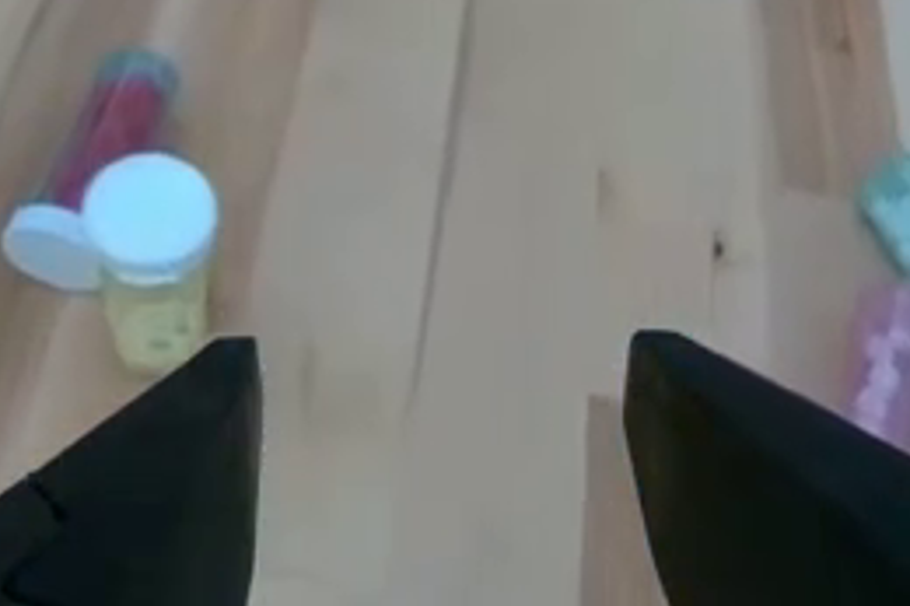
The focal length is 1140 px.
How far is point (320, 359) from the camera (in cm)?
27.9
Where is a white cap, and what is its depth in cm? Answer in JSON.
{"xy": [145, 208], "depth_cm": 22.6}
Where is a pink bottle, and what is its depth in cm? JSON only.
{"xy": [901, 331], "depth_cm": 28.6}
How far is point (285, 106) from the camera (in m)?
0.32
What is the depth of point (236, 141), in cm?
31.2
